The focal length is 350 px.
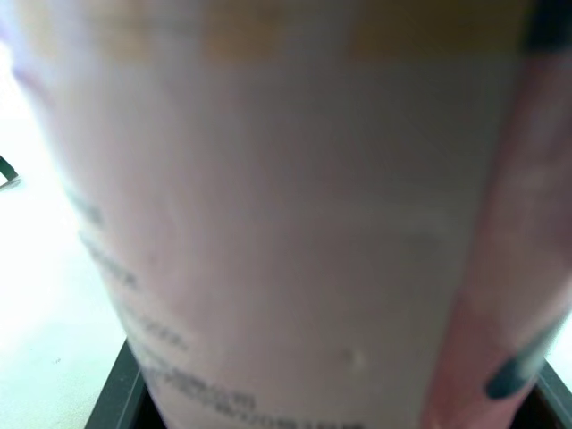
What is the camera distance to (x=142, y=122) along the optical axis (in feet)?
0.221

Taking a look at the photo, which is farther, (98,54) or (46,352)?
(46,352)

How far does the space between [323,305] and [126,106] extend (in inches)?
2.13

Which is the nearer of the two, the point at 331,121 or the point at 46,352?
the point at 331,121

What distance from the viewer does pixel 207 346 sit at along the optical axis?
0.192ft

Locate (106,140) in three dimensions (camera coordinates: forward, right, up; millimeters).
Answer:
(76, -39, 16)

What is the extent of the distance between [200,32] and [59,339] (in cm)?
10.0

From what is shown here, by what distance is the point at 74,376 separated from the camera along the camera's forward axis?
97 mm

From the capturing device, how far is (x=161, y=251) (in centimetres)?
6.9

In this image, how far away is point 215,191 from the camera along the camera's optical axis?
2.41 inches

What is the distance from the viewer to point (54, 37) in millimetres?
78

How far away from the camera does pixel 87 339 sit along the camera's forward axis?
10.7cm

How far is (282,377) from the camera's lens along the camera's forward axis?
53 millimetres

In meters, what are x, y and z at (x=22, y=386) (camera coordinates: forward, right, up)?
(0.094, -0.072, -0.047)

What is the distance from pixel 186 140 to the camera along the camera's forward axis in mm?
63

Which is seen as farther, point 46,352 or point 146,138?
point 46,352

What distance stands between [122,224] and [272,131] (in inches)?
1.64

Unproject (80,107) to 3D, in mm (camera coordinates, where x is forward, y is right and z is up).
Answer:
(81, -48, 25)
